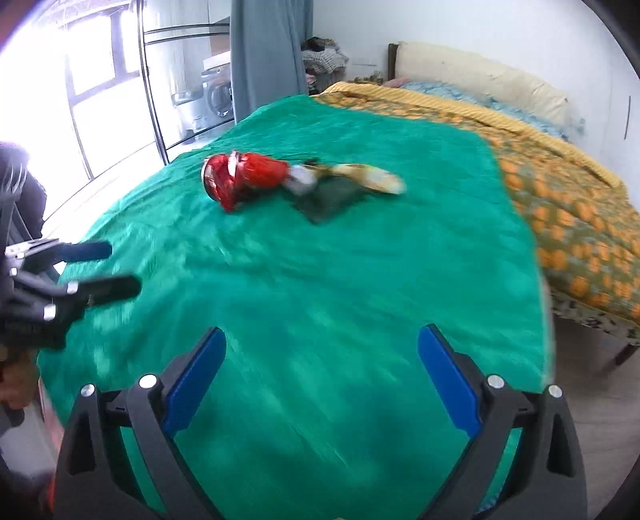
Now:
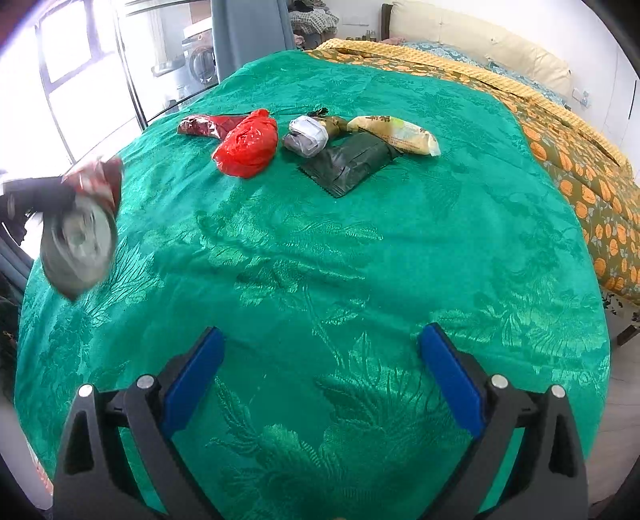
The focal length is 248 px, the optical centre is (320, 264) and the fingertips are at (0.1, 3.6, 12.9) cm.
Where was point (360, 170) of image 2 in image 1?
[337, 206]
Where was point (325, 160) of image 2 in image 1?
[312, 198]
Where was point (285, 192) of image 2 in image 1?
[281, 222]
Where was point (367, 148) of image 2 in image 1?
[344, 189]
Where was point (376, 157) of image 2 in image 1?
[350, 196]
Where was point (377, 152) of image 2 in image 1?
[352, 192]
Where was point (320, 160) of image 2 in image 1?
[308, 198]
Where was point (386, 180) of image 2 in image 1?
[356, 213]
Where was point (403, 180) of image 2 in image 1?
[369, 213]
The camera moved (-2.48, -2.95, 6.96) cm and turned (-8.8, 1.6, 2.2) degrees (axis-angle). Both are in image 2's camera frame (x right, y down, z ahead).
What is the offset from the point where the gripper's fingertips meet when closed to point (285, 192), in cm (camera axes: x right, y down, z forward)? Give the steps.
Same point in image 1: (281, 222)
Lens distortion: too large to triangulate
Estimated depth ≈ 17.8 cm
Right of the camera ≈ -2.6 cm
Down from the camera ≈ -5.4 cm
Offset = (right, down, depth) - fingertips = (-2.6, -5.4, 17.8) - (0.1, 3.6, 12.9) = (-2.7, -9.0, 4.9) cm
Is that point where the fingertips would close? no
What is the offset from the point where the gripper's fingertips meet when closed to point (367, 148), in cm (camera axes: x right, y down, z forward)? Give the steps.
Same point in image 1: (344, 189)
Lens distortion: too large to triangulate
Estimated depth ≈ 18.6 cm
Right of the camera ≈ 3.9 cm
Down from the camera ≈ -9.6 cm
Offset = (right, down, depth) - fingertips = (3.9, -9.6, 18.6) - (0.1, 3.6, 12.9) = (3.8, -13.2, 5.7) cm
Is that point where the fingertips would close? no
